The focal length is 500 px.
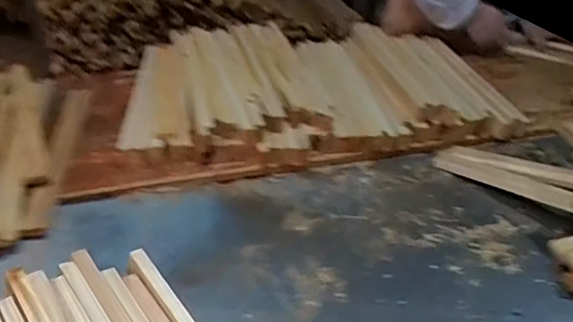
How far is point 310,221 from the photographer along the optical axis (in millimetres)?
889

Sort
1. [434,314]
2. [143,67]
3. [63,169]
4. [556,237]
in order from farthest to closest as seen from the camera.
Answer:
[143,67]
[63,169]
[556,237]
[434,314]

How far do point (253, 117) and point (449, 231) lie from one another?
0.417 meters

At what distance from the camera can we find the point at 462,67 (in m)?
1.324

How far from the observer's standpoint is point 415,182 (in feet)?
3.284

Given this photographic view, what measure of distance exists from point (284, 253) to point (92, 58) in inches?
61.99

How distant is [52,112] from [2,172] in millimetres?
267

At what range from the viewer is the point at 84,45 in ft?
6.641

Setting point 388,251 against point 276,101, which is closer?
point 388,251

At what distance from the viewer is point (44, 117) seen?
3.491ft

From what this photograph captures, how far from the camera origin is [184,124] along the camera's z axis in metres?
0.963

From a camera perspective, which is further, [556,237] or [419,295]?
[556,237]

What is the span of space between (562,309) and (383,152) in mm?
463

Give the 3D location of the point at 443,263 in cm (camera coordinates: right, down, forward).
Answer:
(25.4, 16.6, 81.5)

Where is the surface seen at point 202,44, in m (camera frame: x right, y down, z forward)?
(-0.215, -0.299, 1.288)

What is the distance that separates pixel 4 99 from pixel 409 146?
870mm

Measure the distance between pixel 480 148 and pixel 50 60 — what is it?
175.4 centimetres

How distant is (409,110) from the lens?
108.1cm

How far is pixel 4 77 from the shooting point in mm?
1142

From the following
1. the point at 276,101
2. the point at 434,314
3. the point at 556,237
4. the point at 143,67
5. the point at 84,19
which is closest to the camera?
the point at 434,314

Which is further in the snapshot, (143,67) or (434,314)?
(143,67)

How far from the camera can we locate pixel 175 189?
91.4 cm

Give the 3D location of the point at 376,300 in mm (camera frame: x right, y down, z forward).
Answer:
(132, 204, 739)
